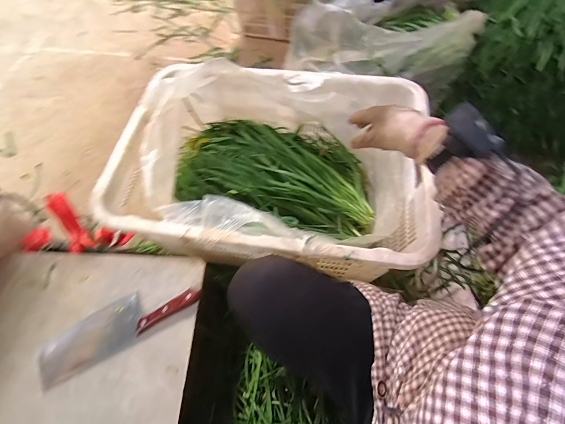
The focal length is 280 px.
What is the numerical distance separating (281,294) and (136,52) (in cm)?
147.7

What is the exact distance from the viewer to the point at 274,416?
0.54 metres

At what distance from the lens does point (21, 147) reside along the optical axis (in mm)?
1118

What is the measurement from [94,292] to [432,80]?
1082 mm

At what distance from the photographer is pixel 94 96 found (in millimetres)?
1209

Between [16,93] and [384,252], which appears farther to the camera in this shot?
[16,93]

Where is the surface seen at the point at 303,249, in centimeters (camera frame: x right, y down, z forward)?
(3.5, 6.4, 47.4)

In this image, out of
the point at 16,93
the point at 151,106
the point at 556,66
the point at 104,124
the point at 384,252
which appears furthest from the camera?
the point at 16,93

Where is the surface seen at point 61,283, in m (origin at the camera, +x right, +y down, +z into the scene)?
(-0.428, 0.138, 0.533)

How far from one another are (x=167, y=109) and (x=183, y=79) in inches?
3.12

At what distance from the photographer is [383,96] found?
2.261 feet

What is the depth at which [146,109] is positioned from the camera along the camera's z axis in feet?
2.08

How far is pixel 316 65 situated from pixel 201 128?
431mm

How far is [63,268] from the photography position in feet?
1.78

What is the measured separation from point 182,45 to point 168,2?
0.41 metres

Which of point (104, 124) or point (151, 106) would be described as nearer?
point (151, 106)

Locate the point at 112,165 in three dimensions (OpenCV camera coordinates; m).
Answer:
(-0.367, -0.101, 0.597)

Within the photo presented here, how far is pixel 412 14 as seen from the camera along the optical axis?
3.262 ft

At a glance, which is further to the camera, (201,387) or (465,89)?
(465,89)

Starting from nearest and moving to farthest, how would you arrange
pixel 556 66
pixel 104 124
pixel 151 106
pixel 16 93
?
pixel 151 106 → pixel 556 66 → pixel 104 124 → pixel 16 93

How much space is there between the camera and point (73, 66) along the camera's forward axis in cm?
132.9

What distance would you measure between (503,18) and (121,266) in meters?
1.26

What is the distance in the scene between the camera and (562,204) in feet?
1.01
